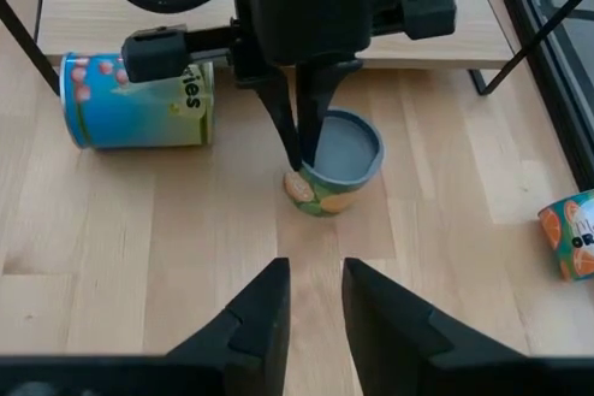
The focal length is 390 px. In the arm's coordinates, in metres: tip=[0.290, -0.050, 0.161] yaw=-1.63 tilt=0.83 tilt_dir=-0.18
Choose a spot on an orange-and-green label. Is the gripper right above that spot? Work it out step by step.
Orange-and-green label: pixel (337, 163)
Spot straight below the gripper: (264, 361)
Gap right in the picture ≈ 0.042 m
Gap up in the picture ≈ 0.126 m
Picture right, in the arm's axes = (cos(yaw), sin(yaw)) = (cos(-1.63), sin(-1.63)) = (-0.059, -0.998)
Picture up, in the arm's axes = (-sin(yaw), cos(yaw)) = (0.998, -0.059)
Move = gap right × picture right + gap up × picture up = 0.042 × (-0.059, -0.998) + 0.126 × (0.998, -0.059) = (0.123, -0.049) m
Target = tip + move = (0.290, -0.050) + (0.123, -0.049) = (0.413, -0.099) m
Length of the move = √(0.123² + (-0.049)²) = 0.132 m
Lined up (within 0.02 m)? 0.132 ≥ 0.02, so no
